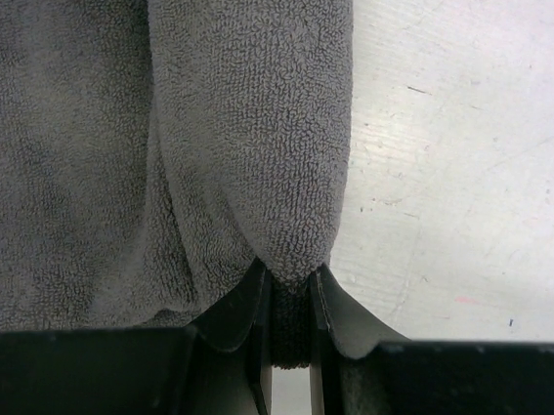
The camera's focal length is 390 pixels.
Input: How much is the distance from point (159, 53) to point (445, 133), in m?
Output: 0.143
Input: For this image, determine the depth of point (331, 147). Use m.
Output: 0.129
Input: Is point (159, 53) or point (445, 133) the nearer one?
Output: point (159, 53)
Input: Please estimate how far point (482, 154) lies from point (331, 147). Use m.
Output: 0.118
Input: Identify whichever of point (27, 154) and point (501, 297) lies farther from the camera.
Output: point (501, 297)
